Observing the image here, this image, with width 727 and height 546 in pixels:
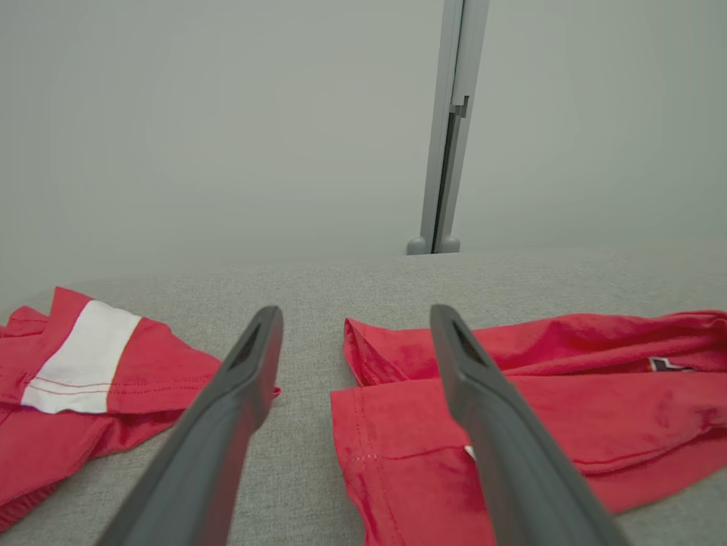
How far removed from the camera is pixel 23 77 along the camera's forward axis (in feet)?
1.78

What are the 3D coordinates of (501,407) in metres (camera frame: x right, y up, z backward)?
(0.027, -0.026, -0.071)

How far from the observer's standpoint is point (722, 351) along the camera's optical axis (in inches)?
9.09

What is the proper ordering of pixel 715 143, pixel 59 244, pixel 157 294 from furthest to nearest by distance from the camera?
pixel 715 143 → pixel 59 244 → pixel 157 294

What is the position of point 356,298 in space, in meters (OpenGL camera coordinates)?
(-0.006, -0.024, -0.346)

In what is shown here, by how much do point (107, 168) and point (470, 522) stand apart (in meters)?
0.73

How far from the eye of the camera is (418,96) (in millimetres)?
640

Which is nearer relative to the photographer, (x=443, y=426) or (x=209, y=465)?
(x=209, y=465)

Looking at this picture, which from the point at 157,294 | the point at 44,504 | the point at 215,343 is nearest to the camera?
the point at 44,504

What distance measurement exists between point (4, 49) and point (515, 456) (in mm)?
799

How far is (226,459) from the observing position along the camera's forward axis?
67mm

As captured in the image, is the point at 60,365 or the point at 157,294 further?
the point at 157,294

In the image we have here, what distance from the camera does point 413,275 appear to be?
1.271 ft

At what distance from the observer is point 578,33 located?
621 millimetres

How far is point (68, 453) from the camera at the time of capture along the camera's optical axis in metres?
0.18

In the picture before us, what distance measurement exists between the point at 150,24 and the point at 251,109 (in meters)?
0.17

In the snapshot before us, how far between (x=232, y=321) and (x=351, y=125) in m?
0.46

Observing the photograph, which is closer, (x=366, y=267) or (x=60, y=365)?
(x=60, y=365)

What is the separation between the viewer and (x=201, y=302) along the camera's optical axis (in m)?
0.34

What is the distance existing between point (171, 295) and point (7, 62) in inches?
19.88

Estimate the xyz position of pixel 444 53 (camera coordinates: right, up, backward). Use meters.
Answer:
(0.134, 0.359, -0.616)

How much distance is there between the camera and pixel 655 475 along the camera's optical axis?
0.18m

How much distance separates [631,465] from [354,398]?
15.0 centimetres
